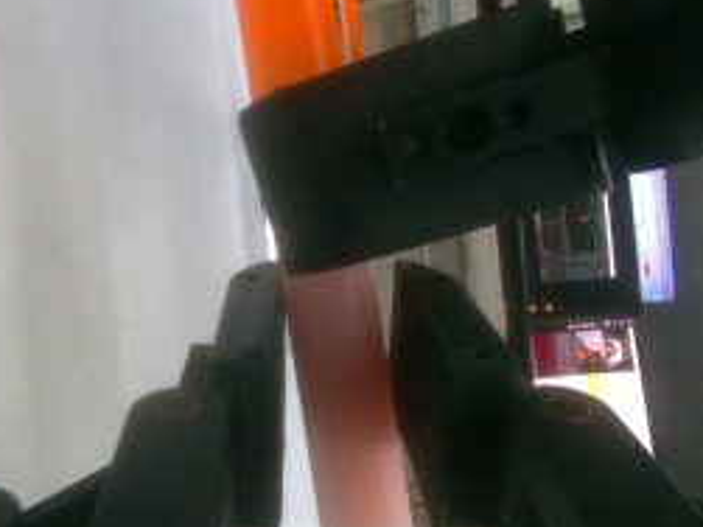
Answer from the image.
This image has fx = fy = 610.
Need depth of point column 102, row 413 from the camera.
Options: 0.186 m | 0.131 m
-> 0.186 m
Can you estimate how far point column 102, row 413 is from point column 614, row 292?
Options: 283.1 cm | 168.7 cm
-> 168.7 cm
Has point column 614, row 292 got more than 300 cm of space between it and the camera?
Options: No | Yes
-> No
